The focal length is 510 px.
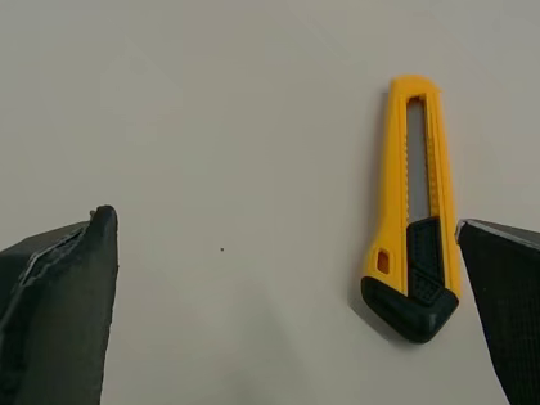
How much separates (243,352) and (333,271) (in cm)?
4.5

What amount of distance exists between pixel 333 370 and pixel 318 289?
30 mm

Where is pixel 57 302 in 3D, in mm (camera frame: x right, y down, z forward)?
(-29, 13, 66)

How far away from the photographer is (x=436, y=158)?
212 mm

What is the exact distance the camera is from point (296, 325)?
0.17 metres

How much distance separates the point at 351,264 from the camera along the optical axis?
18.3 cm

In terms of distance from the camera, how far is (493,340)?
0.09 m

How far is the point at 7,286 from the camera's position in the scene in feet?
0.21

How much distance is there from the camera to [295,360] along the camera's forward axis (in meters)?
0.16

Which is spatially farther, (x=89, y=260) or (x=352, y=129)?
(x=352, y=129)

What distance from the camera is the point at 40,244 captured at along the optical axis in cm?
7.4

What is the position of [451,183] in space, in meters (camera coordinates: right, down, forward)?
(0.076, -0.008, 0.210)

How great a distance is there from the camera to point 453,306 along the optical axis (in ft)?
0.55

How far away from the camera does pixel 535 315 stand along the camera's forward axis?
0.07 meters

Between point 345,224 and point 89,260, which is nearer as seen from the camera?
point 89,260

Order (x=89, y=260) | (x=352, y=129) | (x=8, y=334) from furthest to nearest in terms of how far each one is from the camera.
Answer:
(x=352, y=129) > (x=89, y=260) > (x=8, y=334)

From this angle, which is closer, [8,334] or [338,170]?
[8,334]

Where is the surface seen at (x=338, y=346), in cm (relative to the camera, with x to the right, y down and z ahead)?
(2.2, 4.7, 16.1)

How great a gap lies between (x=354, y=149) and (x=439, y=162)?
0.04 meters

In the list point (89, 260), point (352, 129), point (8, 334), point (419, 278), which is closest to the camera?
point (8, 334)

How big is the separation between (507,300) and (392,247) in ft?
0.33

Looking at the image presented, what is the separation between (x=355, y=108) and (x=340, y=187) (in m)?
0.05

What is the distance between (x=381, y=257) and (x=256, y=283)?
0.153 ft
